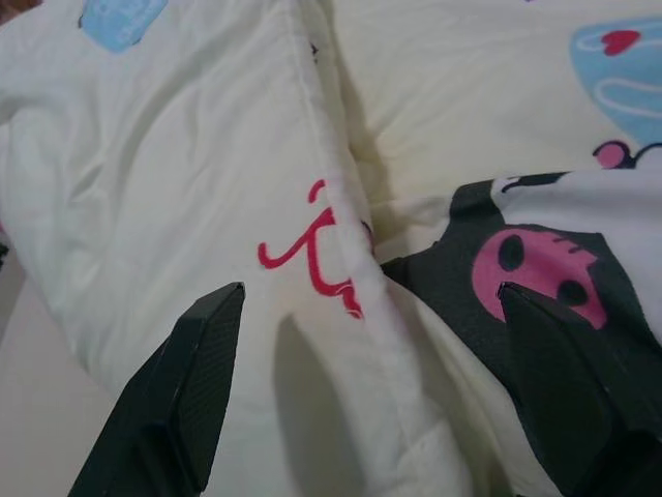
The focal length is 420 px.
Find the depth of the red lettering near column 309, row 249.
132 mm.
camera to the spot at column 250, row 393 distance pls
118 mm.
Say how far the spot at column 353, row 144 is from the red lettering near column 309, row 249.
73 mm.
